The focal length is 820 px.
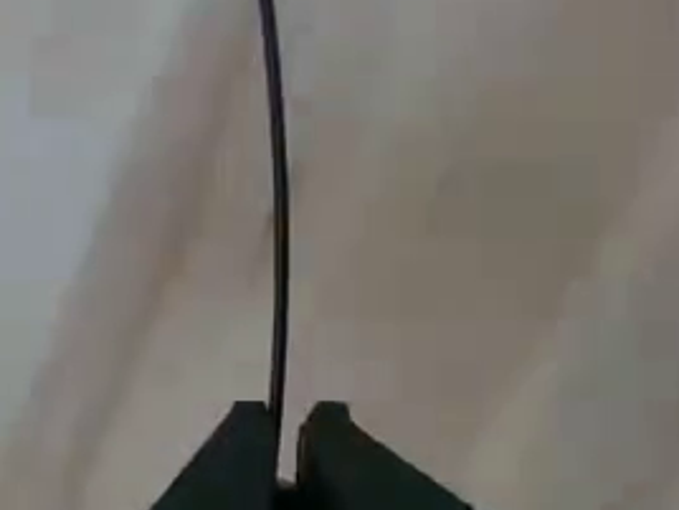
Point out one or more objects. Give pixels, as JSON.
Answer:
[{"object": "single thin dark wire", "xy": [274, 135]}]

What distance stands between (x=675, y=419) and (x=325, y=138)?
86 millimetres

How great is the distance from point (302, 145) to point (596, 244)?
0.185ft

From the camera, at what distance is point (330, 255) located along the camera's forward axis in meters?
0.160

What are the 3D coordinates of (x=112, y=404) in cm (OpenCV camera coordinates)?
(-4.8, 3.1, 16.7)

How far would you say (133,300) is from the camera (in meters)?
0.162

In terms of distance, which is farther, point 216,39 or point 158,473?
point 158,473

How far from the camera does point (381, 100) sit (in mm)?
153

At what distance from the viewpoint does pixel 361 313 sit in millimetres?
163

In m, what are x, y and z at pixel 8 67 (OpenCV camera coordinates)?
(-0.063, -0.036, 0.150)

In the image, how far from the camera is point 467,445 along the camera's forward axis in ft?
0.555

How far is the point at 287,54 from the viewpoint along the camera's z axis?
151mm

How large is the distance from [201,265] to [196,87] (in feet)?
0.112

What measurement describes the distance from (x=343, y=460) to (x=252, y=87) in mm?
86

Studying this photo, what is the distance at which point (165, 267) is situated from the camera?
6.30 inches

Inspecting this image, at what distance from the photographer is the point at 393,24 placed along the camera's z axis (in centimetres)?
15.0
